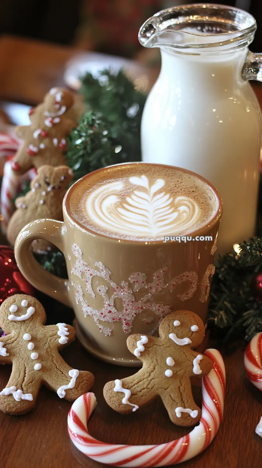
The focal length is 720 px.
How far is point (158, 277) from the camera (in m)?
0.377
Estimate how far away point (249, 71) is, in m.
0.442
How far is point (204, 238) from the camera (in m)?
0.378
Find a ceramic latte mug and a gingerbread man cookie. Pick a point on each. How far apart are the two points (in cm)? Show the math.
Ceramic latte mug: pixel (128, 252), depth: about 37.0 cm
Gingerbread man cookie: pixel (164, 369), depth: about 37.7 cm
Offset across the image: about 6.4 cm
Depth offset = 37.7 - 37.0 = 0.7 cm
Distance = sqrt(offset across the image^2 + depth offset^2) = sqrt(6.4^2 + 0.7^2) = 6.4 cm
